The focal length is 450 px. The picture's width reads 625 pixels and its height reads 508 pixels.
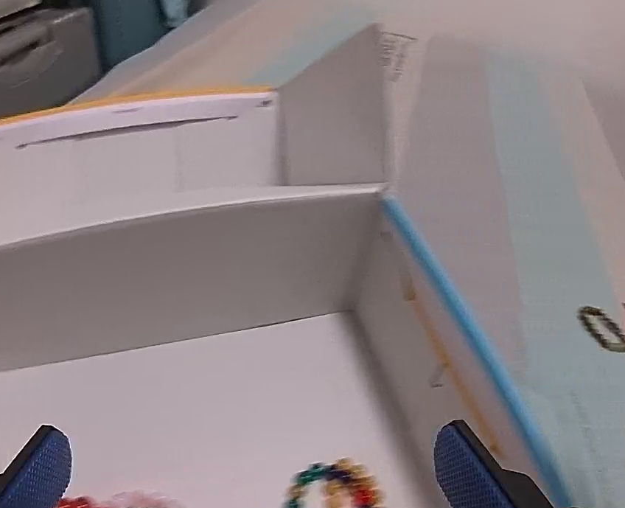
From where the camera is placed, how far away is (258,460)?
0.881 ft

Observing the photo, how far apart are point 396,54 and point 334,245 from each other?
784 millimetres

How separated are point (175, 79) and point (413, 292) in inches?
25.15

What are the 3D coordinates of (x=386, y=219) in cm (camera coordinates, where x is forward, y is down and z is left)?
(29.4, -2.3, -4.8)

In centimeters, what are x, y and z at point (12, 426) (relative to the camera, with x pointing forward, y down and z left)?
(25.1, 11.8, 21.0)

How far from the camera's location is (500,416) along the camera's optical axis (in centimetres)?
20.2

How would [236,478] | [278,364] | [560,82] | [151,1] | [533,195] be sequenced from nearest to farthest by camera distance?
[236,478], [278,364], [533,195], [151,1], [560,82]

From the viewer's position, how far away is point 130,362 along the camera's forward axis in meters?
0.306

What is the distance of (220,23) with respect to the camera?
3.129ft

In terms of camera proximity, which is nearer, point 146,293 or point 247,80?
point 146,293

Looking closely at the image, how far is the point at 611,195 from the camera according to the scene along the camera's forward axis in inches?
25.99

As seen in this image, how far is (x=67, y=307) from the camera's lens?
0.867 ft

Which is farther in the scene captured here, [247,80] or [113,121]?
[247,80]

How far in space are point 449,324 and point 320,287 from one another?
12.1 cm

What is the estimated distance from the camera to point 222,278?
299 mm

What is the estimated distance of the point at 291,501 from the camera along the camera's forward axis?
0.822ft

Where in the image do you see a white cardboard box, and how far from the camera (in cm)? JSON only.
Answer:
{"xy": [180, 281], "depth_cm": 28.6}

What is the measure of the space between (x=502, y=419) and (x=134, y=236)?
0.738ft
